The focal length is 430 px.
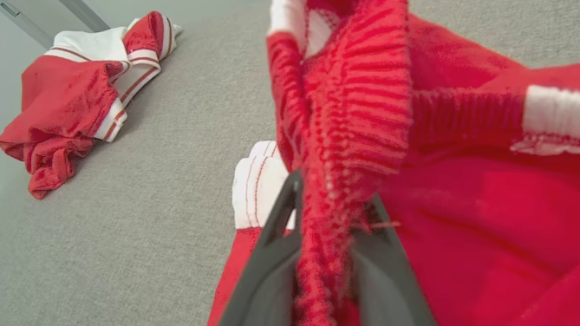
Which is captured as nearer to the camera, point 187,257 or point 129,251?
point 187,257

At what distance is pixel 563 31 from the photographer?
19.4 centimetres

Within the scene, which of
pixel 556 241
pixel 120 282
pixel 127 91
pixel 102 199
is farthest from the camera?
pixel 127 91

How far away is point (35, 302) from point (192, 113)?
180mm

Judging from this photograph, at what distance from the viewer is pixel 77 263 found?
0.316 metres

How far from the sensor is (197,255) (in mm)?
246

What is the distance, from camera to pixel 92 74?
367 mm

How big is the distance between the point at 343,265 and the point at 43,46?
104.9 centimetres

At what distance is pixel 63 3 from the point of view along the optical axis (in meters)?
0.959

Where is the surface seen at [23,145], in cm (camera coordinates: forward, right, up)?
(42.7, -25.9, 1.8)

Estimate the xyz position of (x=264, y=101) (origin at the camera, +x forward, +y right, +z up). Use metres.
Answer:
(0.295, -0.017, 0.043)

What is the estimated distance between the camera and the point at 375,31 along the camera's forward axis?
0.090m

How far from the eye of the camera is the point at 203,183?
0.917 ft

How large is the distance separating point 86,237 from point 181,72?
0.169 m

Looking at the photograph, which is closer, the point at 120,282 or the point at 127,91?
the point at 120,282

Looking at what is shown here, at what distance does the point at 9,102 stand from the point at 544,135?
3.312ft

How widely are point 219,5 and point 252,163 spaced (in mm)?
687

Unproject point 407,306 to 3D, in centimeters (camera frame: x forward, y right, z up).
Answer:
(6.4, 1.8, -2.2)

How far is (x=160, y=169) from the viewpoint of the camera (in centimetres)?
31.9

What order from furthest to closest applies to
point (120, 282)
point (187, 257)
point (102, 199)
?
point (102, 199), point (120, 282), point (187, 257)

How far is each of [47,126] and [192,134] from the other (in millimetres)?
154

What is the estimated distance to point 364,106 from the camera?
8.5 cm
